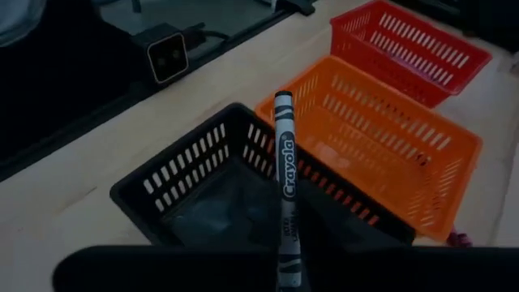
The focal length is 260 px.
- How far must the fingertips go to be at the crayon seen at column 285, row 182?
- around 0.4 in
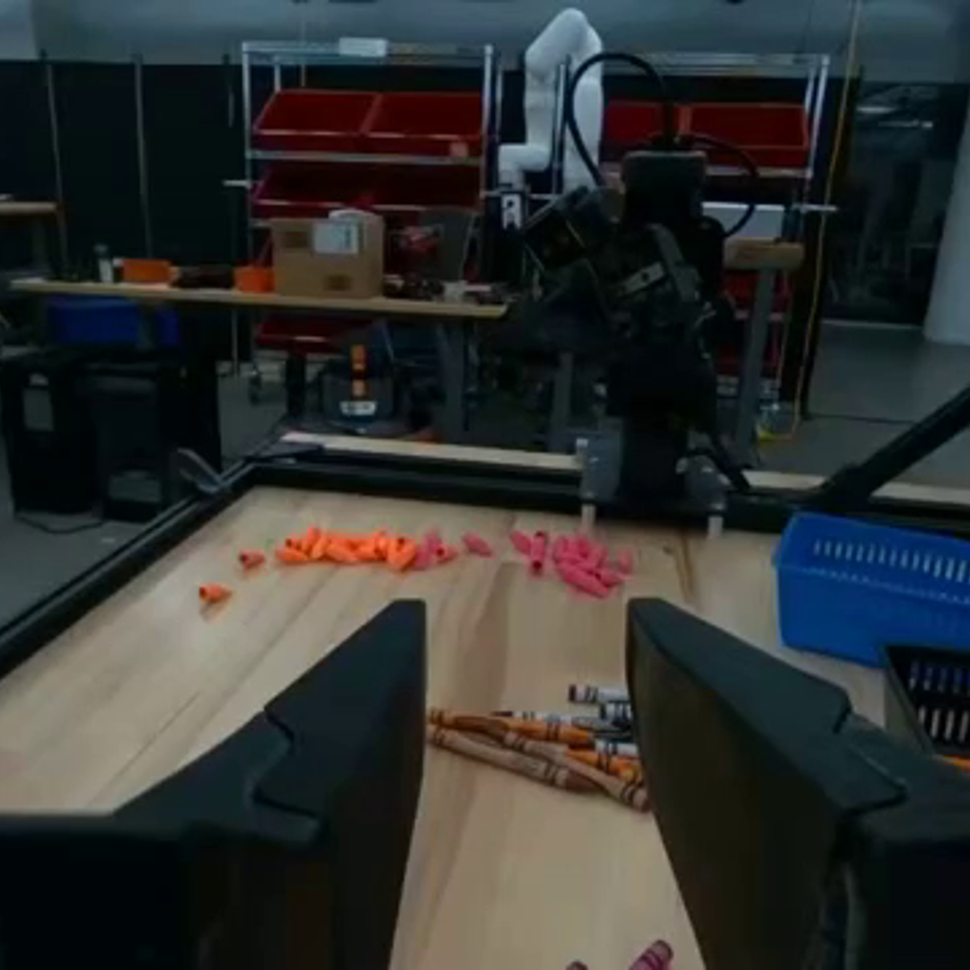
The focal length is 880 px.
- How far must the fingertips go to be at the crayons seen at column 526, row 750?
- around 13.7 in
